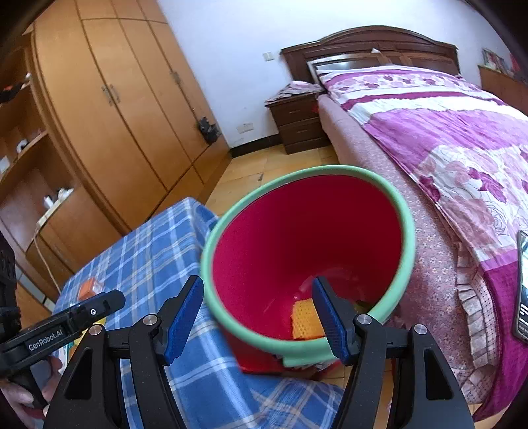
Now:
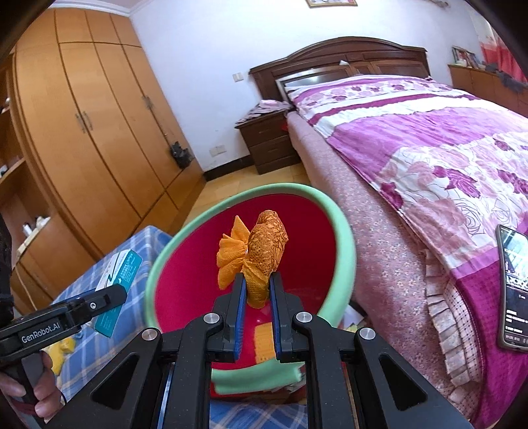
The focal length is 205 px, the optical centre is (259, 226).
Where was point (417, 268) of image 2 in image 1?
[450, 258]
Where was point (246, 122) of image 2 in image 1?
[276, 102]
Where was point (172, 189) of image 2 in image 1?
[199, 164]
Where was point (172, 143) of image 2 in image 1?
[200, 118]
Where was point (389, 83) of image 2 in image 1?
[420, 76]
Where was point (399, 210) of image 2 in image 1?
[437, 203]
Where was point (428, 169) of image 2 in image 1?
[464, 169]
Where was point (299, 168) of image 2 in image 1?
[327, 151]
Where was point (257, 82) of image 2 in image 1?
[288, 62]
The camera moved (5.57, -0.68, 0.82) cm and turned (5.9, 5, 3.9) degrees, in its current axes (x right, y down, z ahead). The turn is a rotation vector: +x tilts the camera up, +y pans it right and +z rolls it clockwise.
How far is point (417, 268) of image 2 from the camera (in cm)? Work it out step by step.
Match in image 1: (450, 258)
Lens distortion: too large to triangulate
Depth ≈ 22.0 cm
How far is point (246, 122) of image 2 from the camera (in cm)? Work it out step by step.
Match in image 1: (276, 102)
Lens distortion: too large to triangulate
Depth ≈ 157.4 cm
